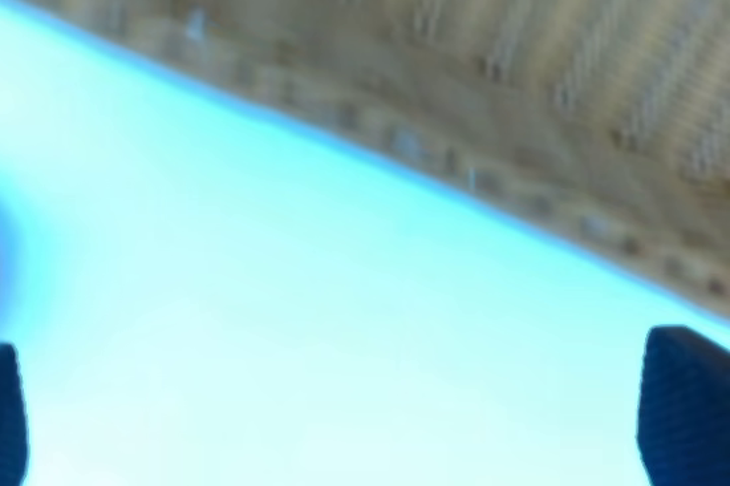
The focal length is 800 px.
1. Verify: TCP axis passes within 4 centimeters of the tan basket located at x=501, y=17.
no
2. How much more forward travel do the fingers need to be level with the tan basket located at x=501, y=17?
0.13 meters
